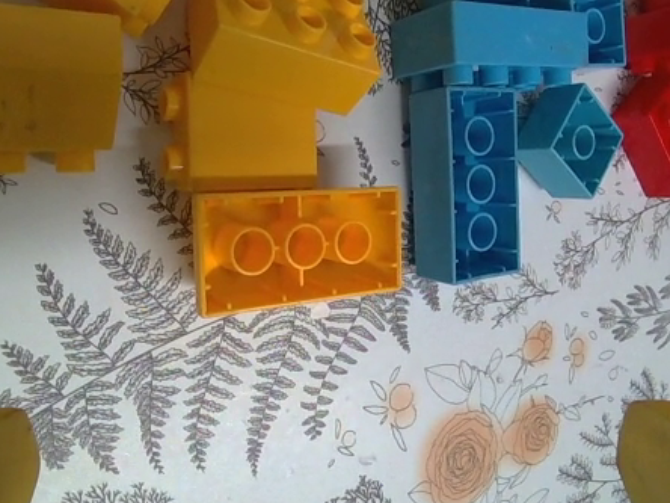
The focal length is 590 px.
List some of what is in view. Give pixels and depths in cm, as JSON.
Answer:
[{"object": "orange-yellow legos", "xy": [296, 248], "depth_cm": 16.8}]

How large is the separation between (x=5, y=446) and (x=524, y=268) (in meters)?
0.203

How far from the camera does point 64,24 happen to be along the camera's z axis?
0.389ft

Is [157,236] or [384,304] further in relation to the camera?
[384,304]

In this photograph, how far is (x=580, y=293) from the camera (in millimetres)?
264

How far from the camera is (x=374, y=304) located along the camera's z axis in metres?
0.206

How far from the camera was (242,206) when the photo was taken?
0.158 m

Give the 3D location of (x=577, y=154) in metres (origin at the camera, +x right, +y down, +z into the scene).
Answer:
(0.091, -0.036, 0.222)

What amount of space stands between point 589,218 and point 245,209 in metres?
0.172

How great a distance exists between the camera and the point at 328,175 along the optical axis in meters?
0.191

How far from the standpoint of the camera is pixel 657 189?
0.905 ft

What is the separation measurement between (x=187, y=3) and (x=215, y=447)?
5.15 inches

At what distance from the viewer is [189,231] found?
0.555ft

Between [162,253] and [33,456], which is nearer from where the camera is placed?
[33,456]

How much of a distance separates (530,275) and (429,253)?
6.9cm

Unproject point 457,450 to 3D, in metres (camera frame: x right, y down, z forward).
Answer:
(0.048, 0.077, 0.234)

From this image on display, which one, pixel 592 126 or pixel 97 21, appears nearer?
pixel 97 21

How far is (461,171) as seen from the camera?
19.5 centimetres
